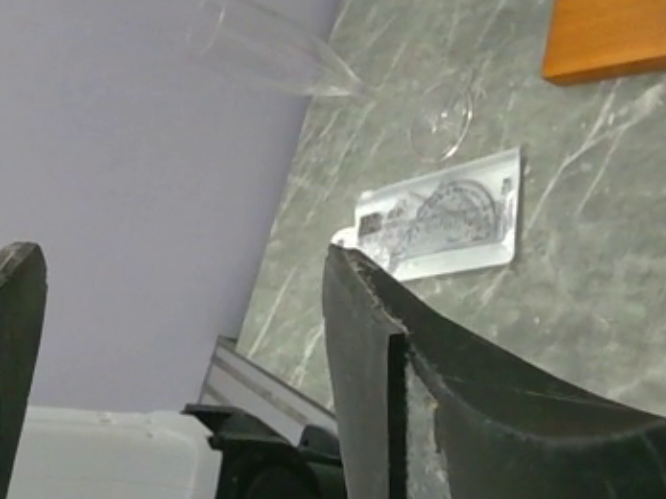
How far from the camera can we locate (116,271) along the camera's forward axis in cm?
78.7

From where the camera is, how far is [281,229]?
32.13 inches

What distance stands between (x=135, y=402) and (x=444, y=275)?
0.366m

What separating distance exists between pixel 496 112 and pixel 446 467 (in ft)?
1.827

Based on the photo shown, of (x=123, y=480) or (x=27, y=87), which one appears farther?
(x=27, y=87)

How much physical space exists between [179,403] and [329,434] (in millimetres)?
229

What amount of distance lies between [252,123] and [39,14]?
0.235 meters

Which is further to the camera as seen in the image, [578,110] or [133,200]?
[133,200]

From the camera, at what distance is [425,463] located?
0.084m

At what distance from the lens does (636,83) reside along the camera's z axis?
0.520 meters

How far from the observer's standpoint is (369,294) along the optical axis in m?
0.116

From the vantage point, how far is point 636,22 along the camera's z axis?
0.505 m

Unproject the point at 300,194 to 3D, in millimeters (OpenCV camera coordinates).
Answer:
(-34, -54, 804)

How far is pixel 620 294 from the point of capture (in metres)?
0.495

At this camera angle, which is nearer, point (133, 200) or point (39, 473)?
point (39, 473)

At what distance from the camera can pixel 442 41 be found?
2.236 feet

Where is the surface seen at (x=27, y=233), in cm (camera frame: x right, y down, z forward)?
(-28.0, -1.4, 73.6)

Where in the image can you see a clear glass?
(279, 47)
